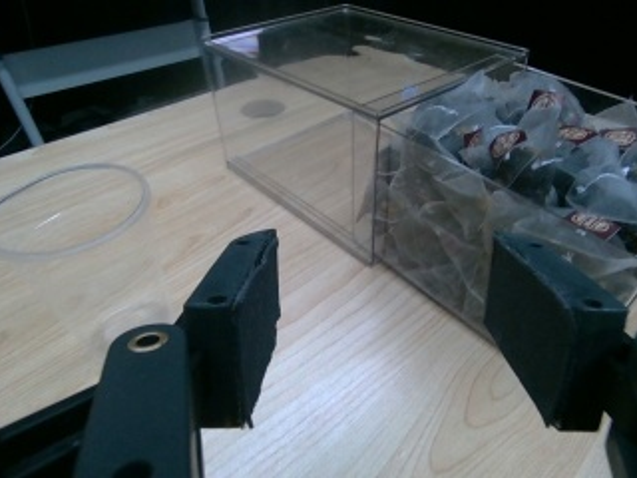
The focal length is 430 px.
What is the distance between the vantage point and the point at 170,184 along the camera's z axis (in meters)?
0.382

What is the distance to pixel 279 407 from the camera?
0.721 ft

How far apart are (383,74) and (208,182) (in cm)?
18.9

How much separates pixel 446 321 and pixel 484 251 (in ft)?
0.184

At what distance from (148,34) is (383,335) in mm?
1810

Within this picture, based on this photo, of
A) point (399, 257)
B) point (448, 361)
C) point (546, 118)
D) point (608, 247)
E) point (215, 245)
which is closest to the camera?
point (608, 247)

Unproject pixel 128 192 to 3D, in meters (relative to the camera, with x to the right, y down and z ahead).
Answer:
(-0.097, -0.024, 0.227)

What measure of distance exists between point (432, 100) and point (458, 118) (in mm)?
30

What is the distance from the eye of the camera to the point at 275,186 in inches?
13.58

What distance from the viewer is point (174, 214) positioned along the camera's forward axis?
1.141 feet

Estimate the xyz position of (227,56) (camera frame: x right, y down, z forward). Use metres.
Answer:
(-0.063, -0.128, 0.308)

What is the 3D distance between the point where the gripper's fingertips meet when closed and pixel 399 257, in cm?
16.7

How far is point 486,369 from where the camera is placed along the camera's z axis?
0.230 metres

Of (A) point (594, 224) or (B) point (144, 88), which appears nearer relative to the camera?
(A) point (594, 224)

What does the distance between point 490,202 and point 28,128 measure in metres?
1.736

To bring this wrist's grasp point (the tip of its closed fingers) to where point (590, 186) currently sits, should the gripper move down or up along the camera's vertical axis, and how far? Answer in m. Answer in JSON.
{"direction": "up", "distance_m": 0.033}

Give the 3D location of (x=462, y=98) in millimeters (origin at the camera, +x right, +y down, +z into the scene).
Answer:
(87, -84, 255)

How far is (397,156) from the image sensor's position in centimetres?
23.2

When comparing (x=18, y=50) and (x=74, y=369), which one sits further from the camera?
(x=18, y=50)

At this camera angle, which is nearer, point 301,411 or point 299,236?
point 301,411

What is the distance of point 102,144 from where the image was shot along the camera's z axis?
442mm

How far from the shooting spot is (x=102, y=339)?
8.80 inches

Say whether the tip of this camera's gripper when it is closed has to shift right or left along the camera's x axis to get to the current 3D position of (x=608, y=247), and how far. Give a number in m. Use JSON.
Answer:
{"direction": "right", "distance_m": 0.102}

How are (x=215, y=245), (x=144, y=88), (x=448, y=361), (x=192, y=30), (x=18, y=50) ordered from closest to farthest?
(x=448, y=361)
(x=215, y=245)
(x=18, y=50)
(x=192, y=30)
(x=144, y=88)

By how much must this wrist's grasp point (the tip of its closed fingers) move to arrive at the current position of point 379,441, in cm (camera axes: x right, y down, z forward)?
(1.4, 8.9, 9.2)

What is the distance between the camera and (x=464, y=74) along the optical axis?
268 mm

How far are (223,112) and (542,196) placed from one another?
0.253 meters
